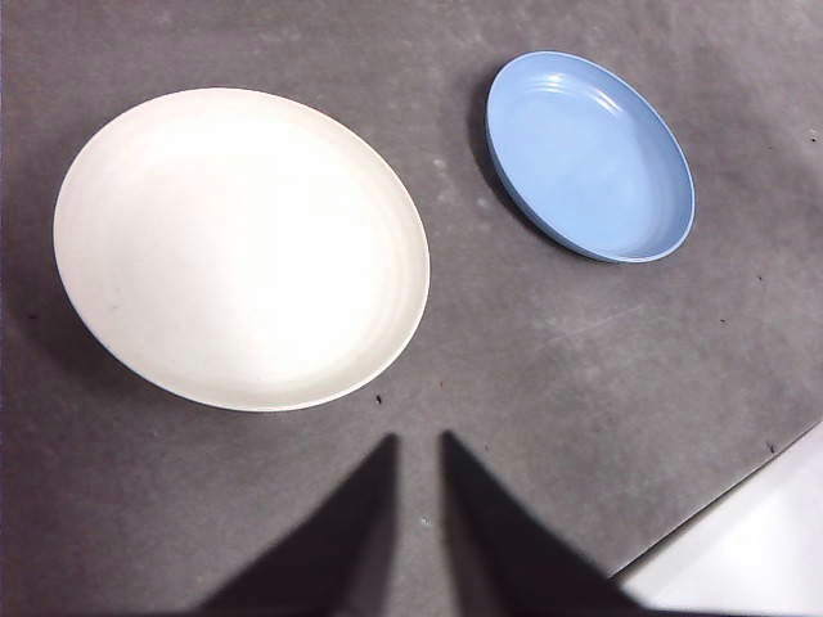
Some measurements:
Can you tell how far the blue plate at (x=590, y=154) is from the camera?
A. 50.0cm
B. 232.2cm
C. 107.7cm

A

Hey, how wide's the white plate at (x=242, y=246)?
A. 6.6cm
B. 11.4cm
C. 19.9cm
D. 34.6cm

C

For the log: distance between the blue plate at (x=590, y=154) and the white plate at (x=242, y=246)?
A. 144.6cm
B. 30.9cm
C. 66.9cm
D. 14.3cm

B

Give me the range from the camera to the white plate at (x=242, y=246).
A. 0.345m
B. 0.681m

A

